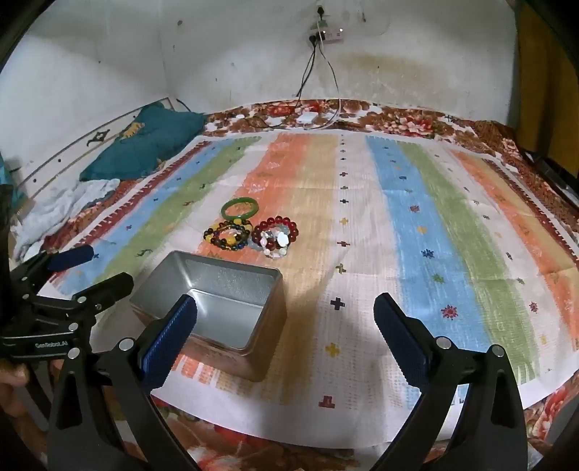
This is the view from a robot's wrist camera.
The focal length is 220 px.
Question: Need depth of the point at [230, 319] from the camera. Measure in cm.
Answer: Around 23.7 centimetres.

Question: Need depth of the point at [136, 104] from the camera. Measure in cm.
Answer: Around 82.9 centimetres.

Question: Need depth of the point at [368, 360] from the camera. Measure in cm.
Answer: Around 18.4 centimetres.

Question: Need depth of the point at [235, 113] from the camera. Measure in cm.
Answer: Around 103.3 centimetres.

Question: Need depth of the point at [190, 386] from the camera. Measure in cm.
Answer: Around 17.5 centimetres.

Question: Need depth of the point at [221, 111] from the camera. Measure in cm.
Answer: Around 108.3 centimetres.

